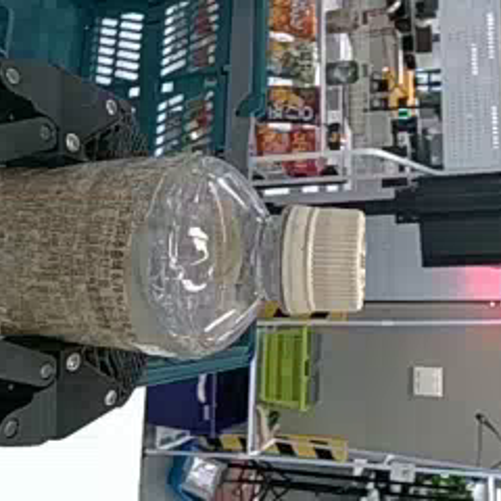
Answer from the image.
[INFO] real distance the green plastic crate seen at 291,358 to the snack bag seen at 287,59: 116.5 cm.
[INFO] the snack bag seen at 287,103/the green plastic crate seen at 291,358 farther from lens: The green plastic crate.
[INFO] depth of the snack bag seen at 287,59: 157.6 cm.
